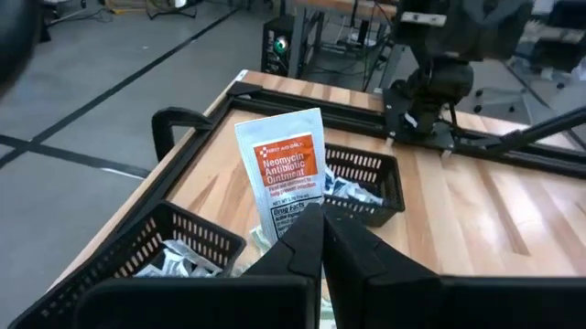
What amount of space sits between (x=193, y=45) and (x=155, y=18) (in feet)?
3.029

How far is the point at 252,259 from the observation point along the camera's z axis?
0.338 metres

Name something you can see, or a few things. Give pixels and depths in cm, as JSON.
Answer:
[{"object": "orange-red label", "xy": [283, 171], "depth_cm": 11.7}]

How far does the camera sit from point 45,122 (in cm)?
176.9

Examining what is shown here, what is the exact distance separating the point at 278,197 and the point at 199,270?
0.646 feet

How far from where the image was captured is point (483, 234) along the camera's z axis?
40.9 cm

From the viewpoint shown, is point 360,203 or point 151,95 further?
point 151,95

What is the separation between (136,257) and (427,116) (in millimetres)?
485

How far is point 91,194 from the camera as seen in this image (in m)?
1.402

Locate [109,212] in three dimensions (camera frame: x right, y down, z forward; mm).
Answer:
(-842, 205, 1336)

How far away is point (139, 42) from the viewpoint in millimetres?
2838

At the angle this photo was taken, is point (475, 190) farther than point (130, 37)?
No

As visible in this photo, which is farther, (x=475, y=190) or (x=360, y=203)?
(x=475, y=190)

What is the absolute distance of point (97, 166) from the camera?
154.0 cm

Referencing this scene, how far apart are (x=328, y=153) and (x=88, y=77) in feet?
8.208

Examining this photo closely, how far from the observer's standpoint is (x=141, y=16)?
3410 millimetres

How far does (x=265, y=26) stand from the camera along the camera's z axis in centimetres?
211.6

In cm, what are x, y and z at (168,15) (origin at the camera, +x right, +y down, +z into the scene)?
(-151.7, -181.3, 351.5)
